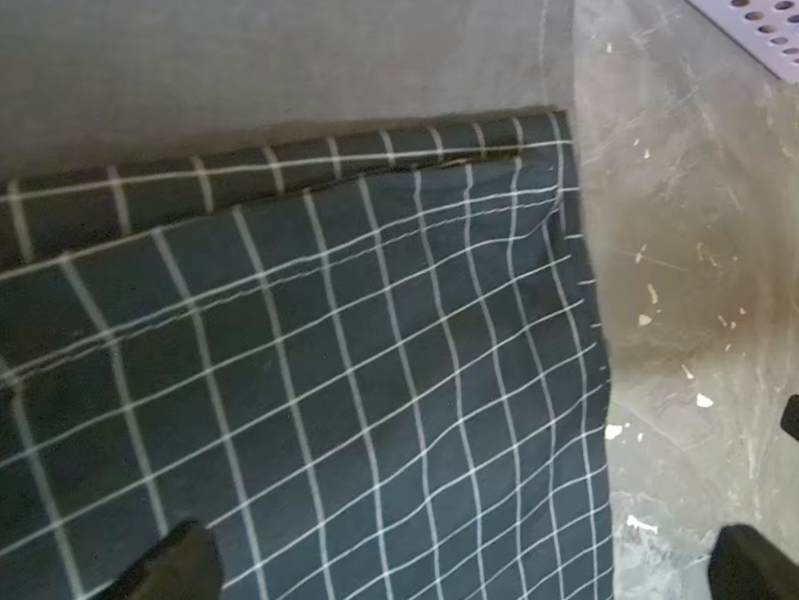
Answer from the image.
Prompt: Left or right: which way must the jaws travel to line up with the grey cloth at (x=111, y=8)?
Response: Left

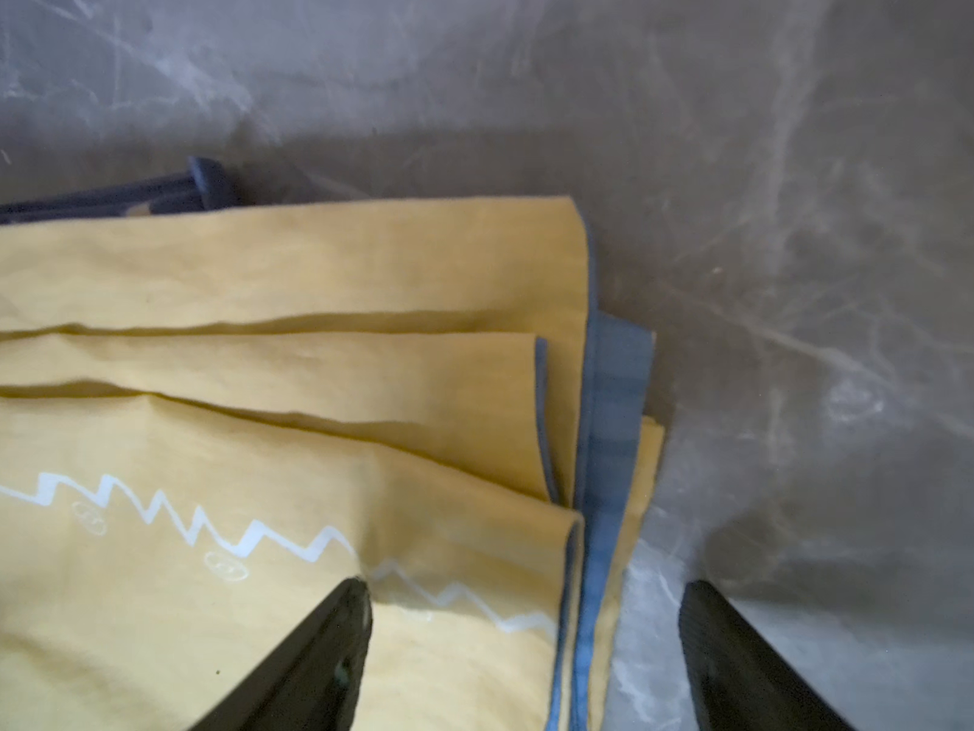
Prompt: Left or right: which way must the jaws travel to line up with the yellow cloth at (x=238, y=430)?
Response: Left

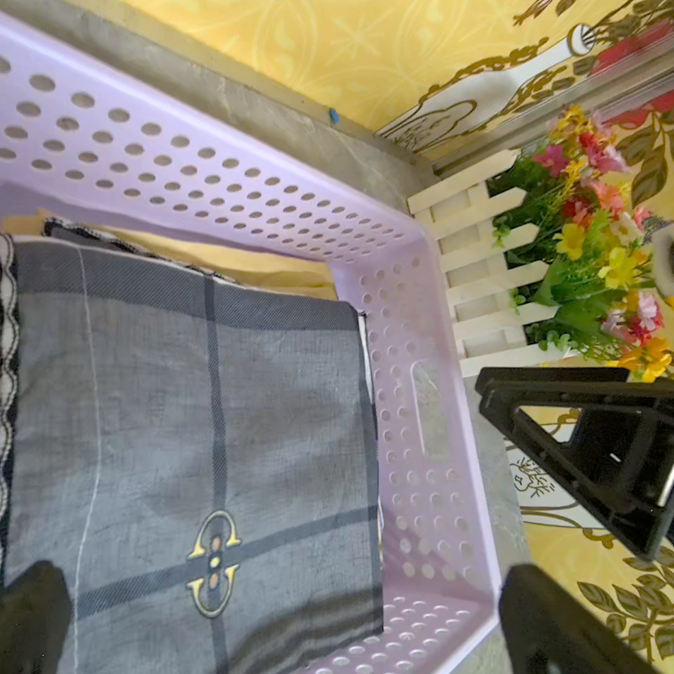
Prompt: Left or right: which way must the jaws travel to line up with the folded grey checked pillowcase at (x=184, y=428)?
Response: Left

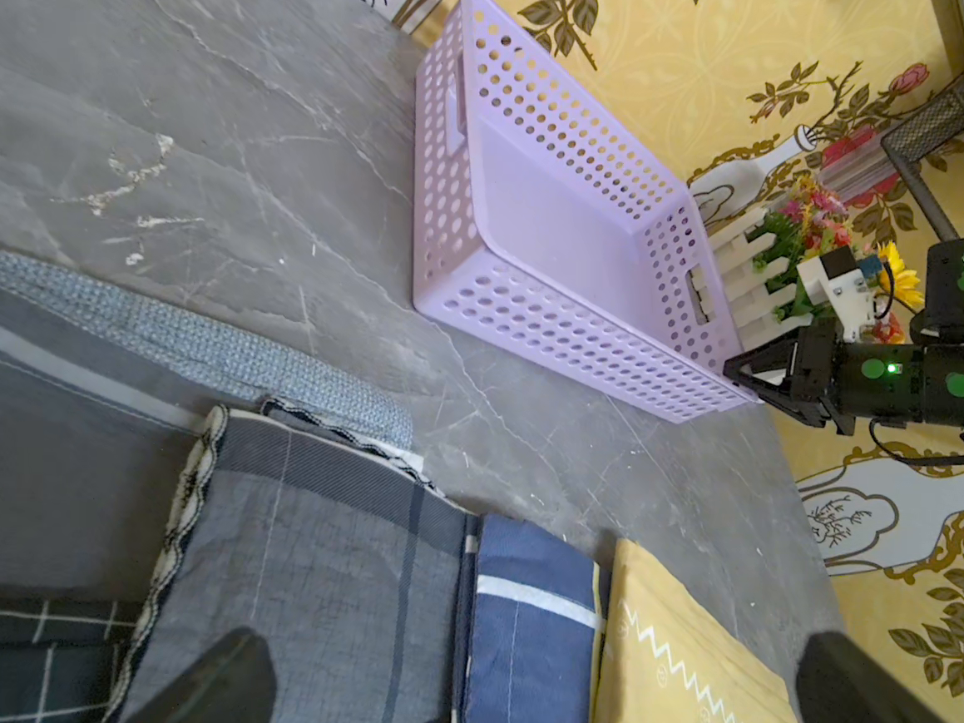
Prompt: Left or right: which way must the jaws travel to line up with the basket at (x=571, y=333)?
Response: Right

